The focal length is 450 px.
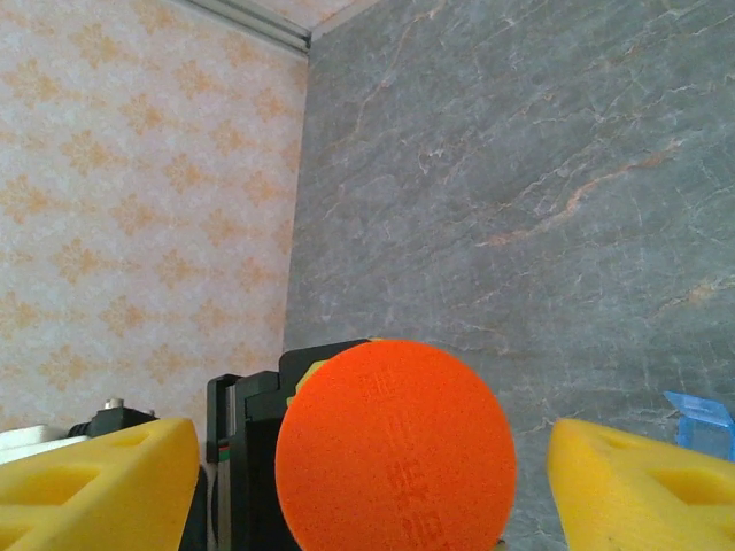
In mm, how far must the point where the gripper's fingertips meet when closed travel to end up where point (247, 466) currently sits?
89

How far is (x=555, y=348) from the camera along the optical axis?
36.7 cm

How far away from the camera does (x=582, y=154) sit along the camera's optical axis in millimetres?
361

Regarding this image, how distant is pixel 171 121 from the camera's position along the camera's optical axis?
654mm

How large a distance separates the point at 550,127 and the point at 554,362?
19.9cm

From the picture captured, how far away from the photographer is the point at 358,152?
591mm

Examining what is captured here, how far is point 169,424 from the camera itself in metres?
0.09

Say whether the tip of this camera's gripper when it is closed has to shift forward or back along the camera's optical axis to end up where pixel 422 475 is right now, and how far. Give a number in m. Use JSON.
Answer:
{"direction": "back", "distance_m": 0.017}

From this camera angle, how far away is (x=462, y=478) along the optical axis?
0.08 m

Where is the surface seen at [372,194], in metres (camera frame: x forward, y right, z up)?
(0.563, 0.001, 0.097)

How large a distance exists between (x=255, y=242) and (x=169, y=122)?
0.725ft

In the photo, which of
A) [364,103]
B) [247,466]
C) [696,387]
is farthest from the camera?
[364,103]

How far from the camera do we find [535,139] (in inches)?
15.53

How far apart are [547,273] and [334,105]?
1.349 feet

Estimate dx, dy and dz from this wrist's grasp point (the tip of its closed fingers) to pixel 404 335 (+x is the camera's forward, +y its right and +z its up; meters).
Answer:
(0.408, 0.036, -0.036)

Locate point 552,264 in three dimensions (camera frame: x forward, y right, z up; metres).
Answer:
(0.374, 0.151, 0.006)

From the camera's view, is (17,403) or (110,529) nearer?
(110,529)

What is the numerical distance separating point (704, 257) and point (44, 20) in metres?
0.74

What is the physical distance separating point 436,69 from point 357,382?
1.581 feet

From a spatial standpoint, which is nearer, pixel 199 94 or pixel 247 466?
pixel 247 466

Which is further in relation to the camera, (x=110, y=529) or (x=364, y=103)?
(x=364, y=103)

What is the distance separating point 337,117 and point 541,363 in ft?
1.44

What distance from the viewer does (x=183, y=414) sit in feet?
2.27

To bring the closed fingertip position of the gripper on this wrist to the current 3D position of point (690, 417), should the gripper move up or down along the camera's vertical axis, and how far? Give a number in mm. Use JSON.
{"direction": "down", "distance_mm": 54}

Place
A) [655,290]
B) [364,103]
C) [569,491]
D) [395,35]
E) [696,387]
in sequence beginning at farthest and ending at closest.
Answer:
1. [364,103]
2. [395,35]
3. [655,290]
4. [696,387]
5. [569,491]

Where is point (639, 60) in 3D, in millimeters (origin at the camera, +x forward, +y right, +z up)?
(333, 200, 158)

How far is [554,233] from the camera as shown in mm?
375
